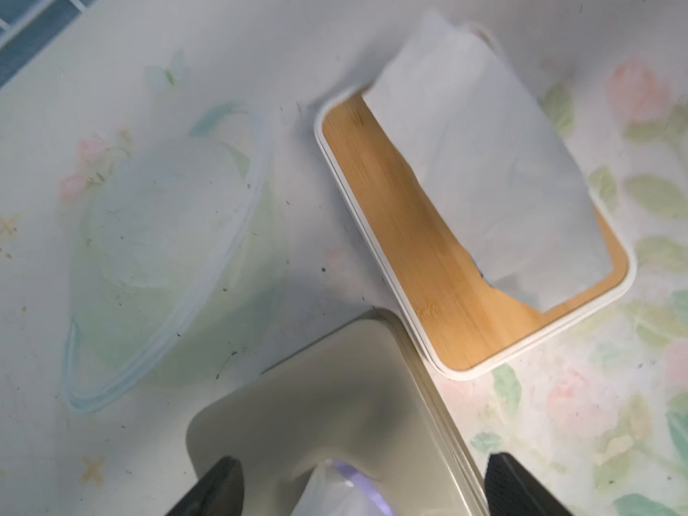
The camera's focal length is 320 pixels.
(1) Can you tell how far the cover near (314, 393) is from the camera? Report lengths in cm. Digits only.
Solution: 13.7
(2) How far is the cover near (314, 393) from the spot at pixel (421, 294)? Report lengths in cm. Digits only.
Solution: 7.6
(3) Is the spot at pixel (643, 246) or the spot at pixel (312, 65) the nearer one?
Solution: spot at pixel (643, 246)
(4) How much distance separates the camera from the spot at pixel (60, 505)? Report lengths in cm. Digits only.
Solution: 25.6
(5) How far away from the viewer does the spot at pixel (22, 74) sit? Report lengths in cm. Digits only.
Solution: 33.8
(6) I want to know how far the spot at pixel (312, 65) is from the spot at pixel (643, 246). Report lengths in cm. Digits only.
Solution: 28.9
